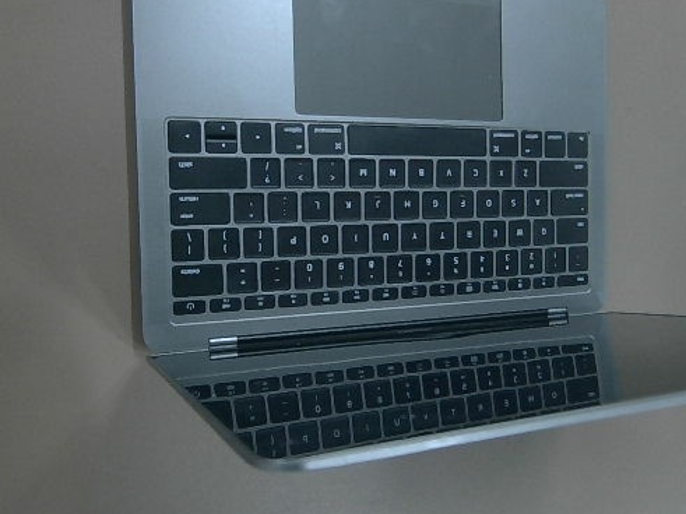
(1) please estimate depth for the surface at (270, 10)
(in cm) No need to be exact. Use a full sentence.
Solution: The surface at (270, 10) appears at a camera distance of 34 centimetres.
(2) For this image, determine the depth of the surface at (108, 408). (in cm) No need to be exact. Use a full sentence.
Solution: In this image, the depth of the surface at (108, 408) is roughly 33 centimetres.
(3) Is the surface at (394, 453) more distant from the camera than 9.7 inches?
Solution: no
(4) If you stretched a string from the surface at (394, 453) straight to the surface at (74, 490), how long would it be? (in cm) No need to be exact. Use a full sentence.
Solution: The estimated distance from the surface at (74, 490) to the surface at (394, 453) is 24 centimetres.
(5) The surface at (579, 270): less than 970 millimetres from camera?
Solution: yes
